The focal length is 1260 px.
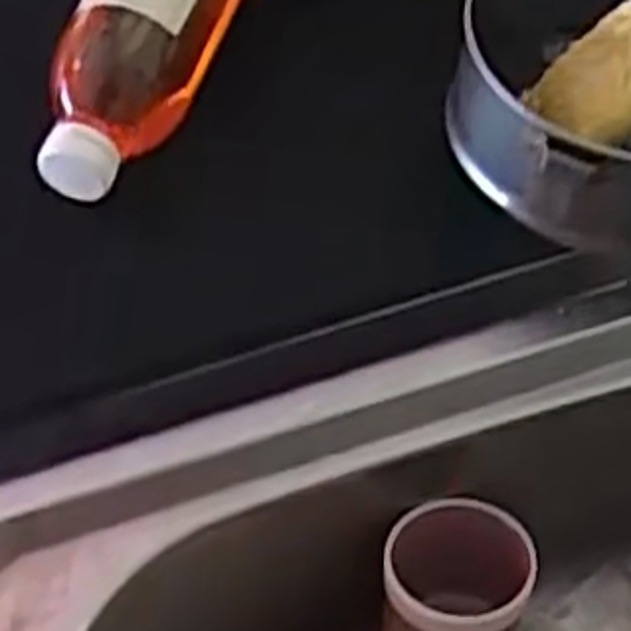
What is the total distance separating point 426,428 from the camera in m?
0.560

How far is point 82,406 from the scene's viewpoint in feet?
1.826

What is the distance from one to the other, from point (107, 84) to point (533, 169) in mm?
205

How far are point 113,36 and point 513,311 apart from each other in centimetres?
21.9

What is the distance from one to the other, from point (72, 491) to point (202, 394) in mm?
71

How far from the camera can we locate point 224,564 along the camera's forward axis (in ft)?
1.867

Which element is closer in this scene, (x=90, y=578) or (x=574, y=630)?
(x=90, y=578)

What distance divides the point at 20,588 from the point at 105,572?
0.037 metres

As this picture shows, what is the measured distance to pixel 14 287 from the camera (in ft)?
2.239

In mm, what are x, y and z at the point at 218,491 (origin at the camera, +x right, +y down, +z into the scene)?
(-42, 77, 557)

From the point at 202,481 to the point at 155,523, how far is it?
0.027 m

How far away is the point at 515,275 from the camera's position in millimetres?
565

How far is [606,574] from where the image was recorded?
0.619 m

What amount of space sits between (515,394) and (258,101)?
25.1 cm

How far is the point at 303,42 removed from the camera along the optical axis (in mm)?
707

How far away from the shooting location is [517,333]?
22.28 inches

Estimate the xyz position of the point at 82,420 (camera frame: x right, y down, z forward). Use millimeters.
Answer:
(-100, 46, 557)

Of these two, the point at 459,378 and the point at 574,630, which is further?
the point at 574,630

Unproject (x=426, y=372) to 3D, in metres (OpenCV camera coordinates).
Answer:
(0.049, 0.026, 0.564)

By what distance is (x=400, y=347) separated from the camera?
578 mm

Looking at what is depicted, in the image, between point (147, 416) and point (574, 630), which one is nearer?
point (147, 416)
